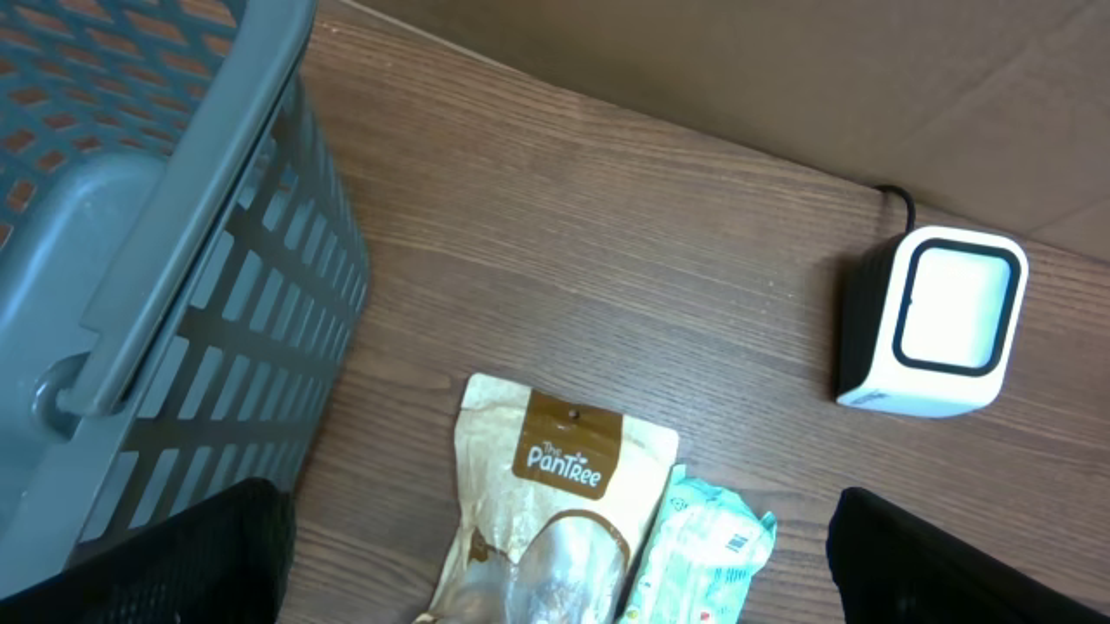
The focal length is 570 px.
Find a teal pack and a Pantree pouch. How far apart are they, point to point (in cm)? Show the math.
Teal pack: at (711, 543), depth: about 37.3 cm
Pantree pouch: at (564, 461), depth: about 36.8 cm
Difference across the image: about 11.3 cm
Depth difference = 37.3 - 36.8 = 0.5 cm
Distance = sqrt(difference across the image^2 + depth difference^2) = sqrt(11.3^2 + 0.5^2) = 11.3 cm
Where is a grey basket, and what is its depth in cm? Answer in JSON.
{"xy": [186, 262], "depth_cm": 14.9}
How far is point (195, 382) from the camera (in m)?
0.200
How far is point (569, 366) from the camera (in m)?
0.414
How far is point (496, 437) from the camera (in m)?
0.371
